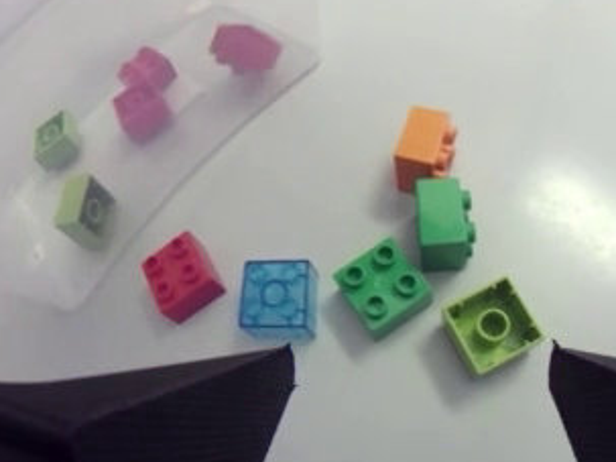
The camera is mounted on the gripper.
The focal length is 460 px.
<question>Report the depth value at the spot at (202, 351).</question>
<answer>22.0 cm</answer>
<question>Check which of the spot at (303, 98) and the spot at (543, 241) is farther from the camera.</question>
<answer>the spot at (303, 98)</answer>
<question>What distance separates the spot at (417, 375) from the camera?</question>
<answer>19.0 cm</answer>
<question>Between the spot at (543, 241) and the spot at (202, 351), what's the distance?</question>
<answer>17.6 cm</answer>
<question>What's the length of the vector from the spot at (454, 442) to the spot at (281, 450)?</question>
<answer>7.6 cm</answer>
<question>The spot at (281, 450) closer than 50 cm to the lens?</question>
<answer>yep</answer>
